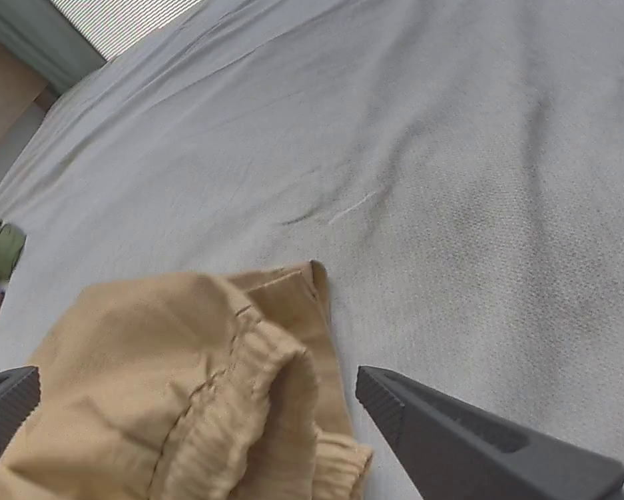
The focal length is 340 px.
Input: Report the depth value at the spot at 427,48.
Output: Approx. 10.7 inches.
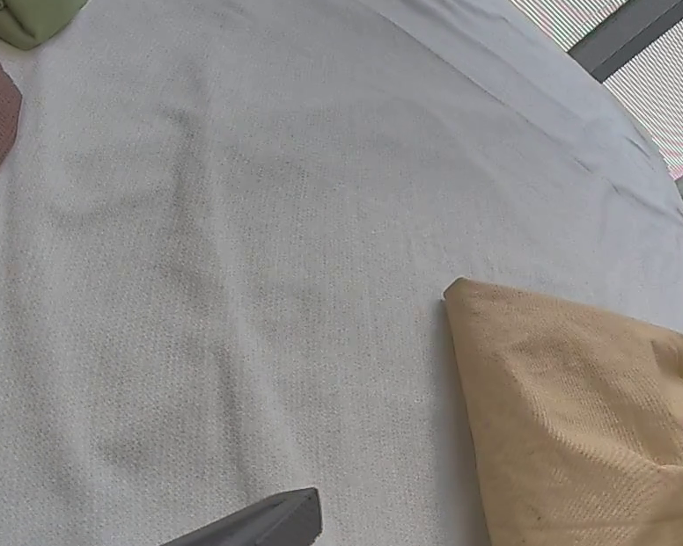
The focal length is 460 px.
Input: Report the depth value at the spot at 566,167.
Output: Approx. 22.8 inches.
